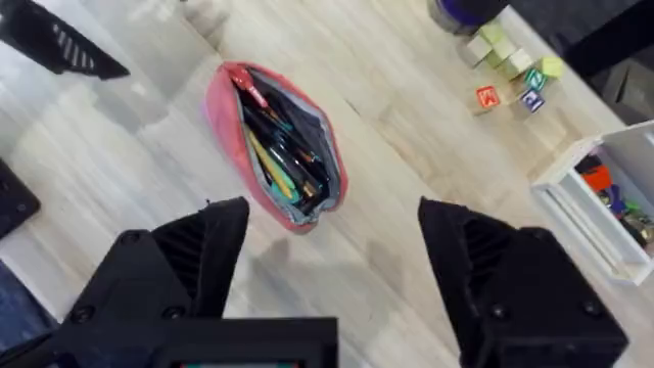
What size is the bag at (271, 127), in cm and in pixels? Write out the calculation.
Actual size ~ 20.3 cm
Opposite edges: (230, 62), (324, 210)
Size in the image = sqrt((324 - 230)**2 + (210 - 62)**2) = 175 px
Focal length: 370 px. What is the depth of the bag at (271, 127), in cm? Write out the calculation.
Depth = focal length * actual size / size in the image = 370 * 20.3 / 175 = 42.9 cm
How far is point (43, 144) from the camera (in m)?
0.47
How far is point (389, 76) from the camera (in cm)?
54.9
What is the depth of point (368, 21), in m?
0.56
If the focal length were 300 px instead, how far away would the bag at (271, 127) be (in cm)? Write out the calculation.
Depth = focal length * actual size / size in the image = 300 * 20.3 / 175 = 34.8 cm
